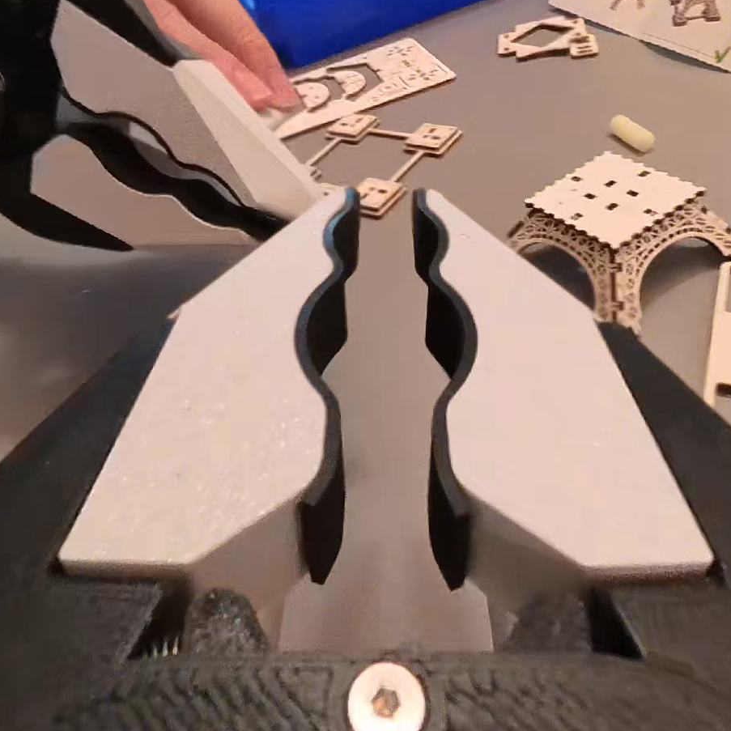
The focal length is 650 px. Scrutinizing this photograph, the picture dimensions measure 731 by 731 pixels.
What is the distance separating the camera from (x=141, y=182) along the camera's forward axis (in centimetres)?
19.1

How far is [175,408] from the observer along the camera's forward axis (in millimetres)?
83

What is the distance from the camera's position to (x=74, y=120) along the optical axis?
0.673 ft

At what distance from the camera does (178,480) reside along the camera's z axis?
0.247 ft

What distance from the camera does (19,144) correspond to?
0.20 meters

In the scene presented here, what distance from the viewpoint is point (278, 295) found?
9.9 centimetres

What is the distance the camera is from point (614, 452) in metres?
0.08
